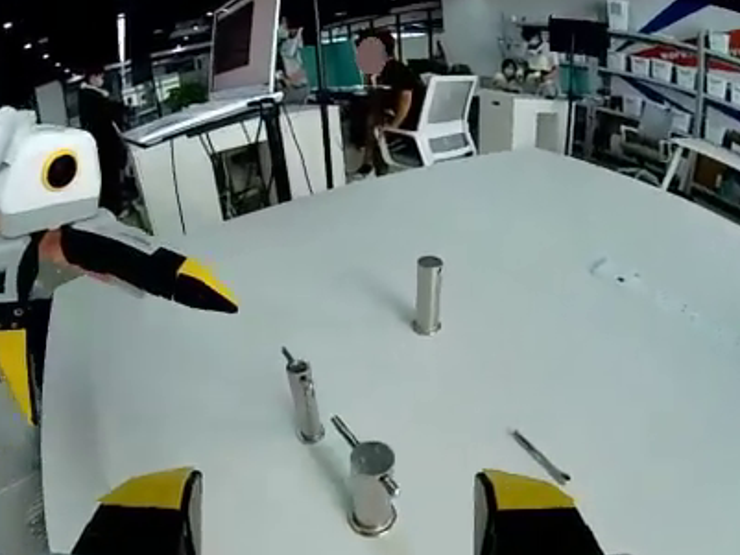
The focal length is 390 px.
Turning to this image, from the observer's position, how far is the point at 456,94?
7.046 feet

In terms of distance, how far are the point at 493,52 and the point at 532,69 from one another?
1381 millimetres

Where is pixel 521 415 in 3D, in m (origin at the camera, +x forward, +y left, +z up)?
(0.247, -0.108, -0.093)

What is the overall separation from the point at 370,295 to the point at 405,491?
210mm

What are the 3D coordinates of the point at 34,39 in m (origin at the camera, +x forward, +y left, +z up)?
(2.858, 4.073, 3.225)

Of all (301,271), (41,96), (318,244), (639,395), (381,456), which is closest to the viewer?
(381,456)

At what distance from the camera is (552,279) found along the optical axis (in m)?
0.40

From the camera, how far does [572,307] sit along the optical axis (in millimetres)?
355

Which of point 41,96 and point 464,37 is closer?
point 41,96

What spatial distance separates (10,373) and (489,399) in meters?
0.29

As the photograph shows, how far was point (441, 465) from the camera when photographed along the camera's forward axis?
0.711 ft

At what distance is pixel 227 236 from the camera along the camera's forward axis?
0.53 m

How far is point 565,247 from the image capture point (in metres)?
0.47

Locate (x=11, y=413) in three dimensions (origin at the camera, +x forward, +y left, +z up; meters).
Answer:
(0.212, 0.301, -0.113)

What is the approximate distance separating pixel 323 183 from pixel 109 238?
77.08 inches

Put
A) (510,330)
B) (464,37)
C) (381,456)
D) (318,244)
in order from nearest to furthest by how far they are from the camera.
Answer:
(381,456)
(510,330)
(318,244)
(464,37)

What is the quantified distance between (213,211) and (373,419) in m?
1.95

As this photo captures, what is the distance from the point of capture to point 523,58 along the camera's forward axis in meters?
3.98

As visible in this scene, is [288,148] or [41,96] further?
[41,96]

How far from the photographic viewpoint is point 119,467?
0.667 feet

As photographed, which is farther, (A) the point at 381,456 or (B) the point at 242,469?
(B) the point at 242,469

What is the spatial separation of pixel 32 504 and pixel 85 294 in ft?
1.00

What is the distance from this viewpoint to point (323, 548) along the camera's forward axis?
0.558 ft
